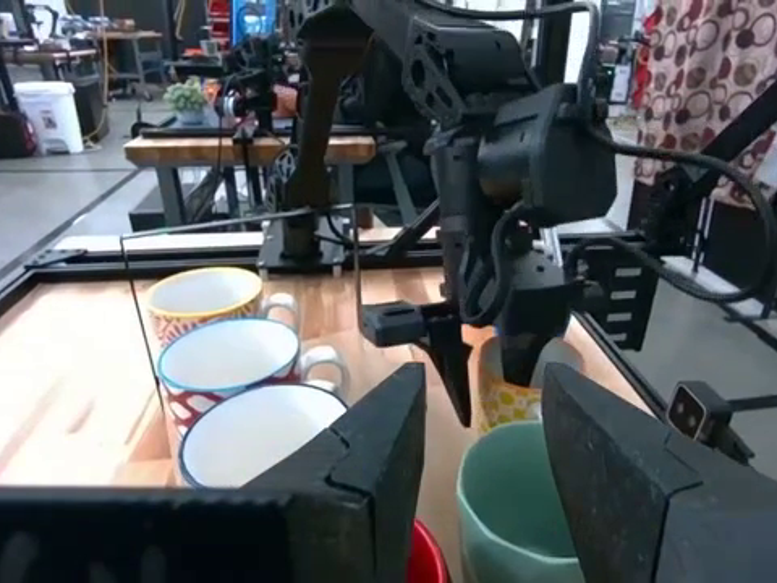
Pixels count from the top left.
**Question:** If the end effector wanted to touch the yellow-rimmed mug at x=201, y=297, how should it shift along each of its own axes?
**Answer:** Left 0.197 meters / down 0.083 meters / forward 0.280 meters.

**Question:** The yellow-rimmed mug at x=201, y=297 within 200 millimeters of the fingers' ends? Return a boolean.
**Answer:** False

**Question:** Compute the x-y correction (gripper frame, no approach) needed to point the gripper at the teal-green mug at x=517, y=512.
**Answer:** Right 0.033 meters / down 0.170 meters.

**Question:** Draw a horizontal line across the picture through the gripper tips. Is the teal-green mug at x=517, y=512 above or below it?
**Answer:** Below.

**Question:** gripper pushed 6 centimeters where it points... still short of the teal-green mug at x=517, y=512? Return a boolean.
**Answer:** True

